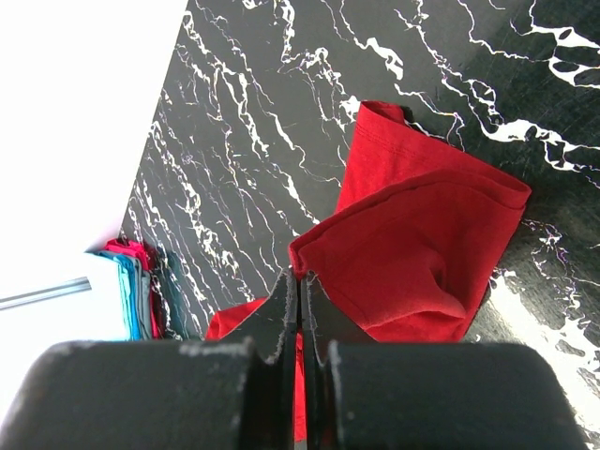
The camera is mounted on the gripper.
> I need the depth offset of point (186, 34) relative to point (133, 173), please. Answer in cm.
-22.2
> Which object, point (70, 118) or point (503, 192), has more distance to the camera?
point (70, 118)
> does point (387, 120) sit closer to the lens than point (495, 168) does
no
